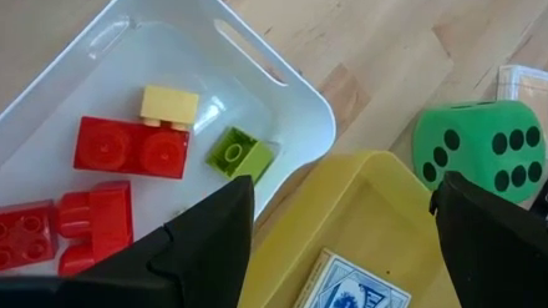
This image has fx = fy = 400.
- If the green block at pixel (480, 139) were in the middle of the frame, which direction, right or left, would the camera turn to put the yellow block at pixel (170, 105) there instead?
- left
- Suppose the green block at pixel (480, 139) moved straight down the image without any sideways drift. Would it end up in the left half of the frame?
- no
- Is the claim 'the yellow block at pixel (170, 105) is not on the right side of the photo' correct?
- yes
